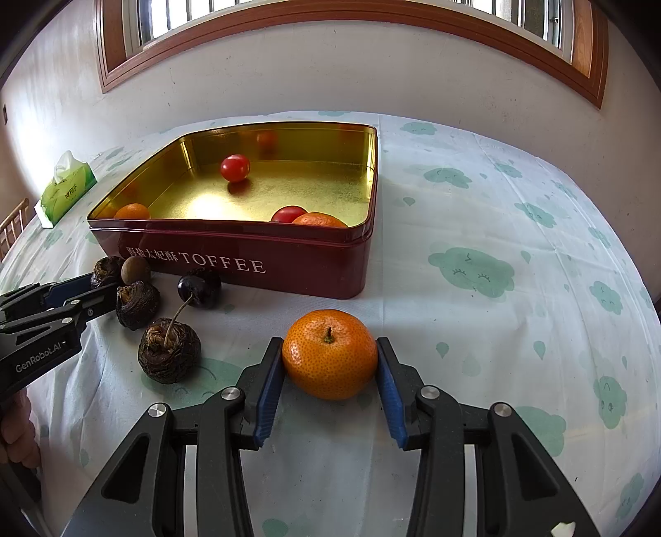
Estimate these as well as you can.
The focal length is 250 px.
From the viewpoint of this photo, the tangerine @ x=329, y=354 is 95 millimetres away.
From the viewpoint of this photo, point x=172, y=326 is 114 millimetres away.
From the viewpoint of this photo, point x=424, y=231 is 189 millimetres away.
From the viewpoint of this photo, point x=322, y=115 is 391 millimetres away.
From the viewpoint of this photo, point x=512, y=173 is 286 millimetres away.
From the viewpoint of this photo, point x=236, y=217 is 202 millimetres away.
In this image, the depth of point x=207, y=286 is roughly 134 millimetres.
